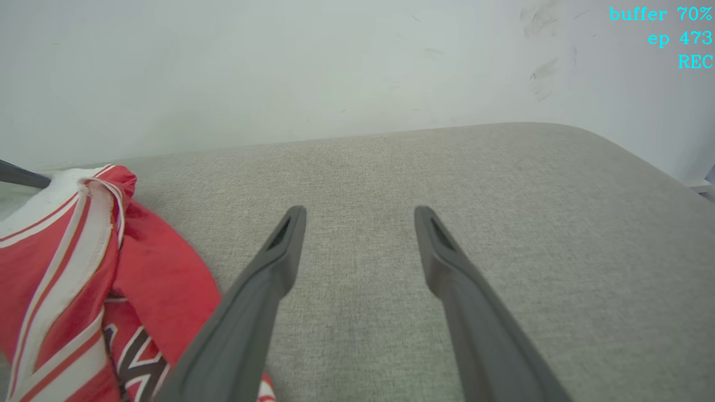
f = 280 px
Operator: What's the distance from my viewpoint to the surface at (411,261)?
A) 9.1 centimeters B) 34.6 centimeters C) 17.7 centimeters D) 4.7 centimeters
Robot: C
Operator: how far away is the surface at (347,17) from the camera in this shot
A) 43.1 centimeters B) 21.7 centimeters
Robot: A
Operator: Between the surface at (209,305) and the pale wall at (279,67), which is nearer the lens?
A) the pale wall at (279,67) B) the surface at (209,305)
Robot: B
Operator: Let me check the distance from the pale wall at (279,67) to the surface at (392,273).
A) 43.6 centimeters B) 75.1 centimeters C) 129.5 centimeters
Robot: A
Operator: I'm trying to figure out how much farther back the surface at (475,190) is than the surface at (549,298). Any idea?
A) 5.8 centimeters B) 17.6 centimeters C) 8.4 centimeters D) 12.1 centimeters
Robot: C
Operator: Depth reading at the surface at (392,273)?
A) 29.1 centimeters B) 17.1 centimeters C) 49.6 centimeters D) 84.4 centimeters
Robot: B
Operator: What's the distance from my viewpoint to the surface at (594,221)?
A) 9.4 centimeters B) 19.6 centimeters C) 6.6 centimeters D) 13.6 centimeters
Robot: B
